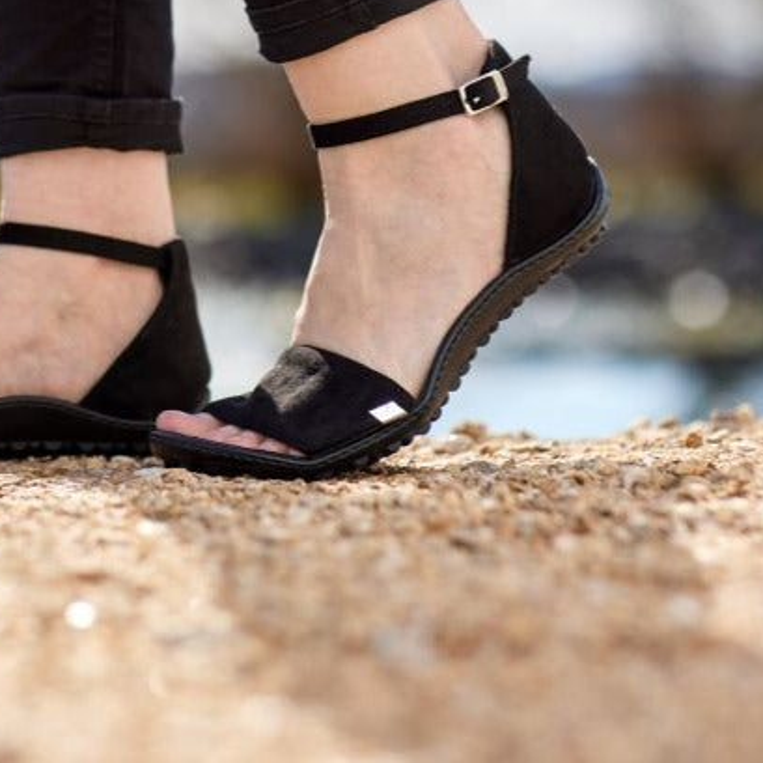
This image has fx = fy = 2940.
* **the ankle strap at (431,105) est. width (m):** 0.01
* **the ankle strap at (431,105) distance from lens (m):** 1.36
